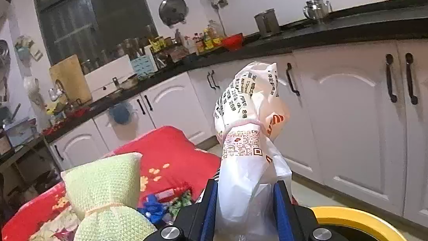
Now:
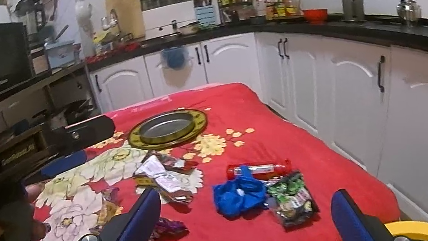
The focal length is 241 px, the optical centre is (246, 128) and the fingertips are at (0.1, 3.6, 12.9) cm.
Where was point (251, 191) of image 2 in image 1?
[154, 212]
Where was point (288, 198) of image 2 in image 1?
[178, 212]
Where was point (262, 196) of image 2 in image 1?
[161, 214]
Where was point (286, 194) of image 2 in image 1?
[178, 209]
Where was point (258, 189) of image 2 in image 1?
[159, 209]
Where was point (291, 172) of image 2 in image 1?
[184, 191]
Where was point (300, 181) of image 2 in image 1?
[188, 196]
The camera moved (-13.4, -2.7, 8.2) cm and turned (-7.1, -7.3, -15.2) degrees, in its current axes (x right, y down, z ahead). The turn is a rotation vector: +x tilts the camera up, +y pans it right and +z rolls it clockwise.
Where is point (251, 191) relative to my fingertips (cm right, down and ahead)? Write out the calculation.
In image 1: (154, 212)
Lens distortion: too large to triangulate
Depth ≈ 30.6 cm
Right of the camera ≈ 0.6 cm
Down from the camera ≈ 8.3 cm
Offset = (right, down, depth) − fingertips = (0.6, 8.3, 30.6) − (0.1, 3.6, 12.9) = (0.5, 4.7, 17.7) cm
If I closed now, would that point be between the fingertips? no
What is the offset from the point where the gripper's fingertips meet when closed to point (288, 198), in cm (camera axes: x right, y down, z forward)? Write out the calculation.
In image 1: (178, 212)
Lens distortion: too large to triangulate
Depth ≈ 29.1 cm
Right of the camera ≈ 5.3 cm
Down from the camera ≈ 8.9 cm
Offset = (right, down, depth) − fingertips = (5.3, 8.9, 29.1) − (0.1, 3.6, 12.9) = (5.2, 5.3, 16.2) cm
If I closed now, would that point be between the fingertips? no
